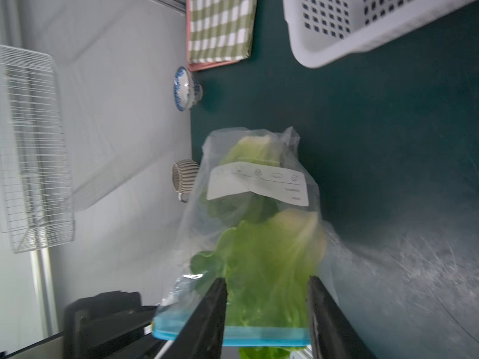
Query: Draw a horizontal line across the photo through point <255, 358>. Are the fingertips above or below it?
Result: above
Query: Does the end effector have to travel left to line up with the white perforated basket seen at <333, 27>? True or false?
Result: false
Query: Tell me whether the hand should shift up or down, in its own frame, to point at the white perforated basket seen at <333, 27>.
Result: up
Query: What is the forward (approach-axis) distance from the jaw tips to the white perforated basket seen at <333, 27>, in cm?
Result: 23.8 centimeters
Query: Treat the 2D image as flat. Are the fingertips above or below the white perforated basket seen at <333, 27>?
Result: below
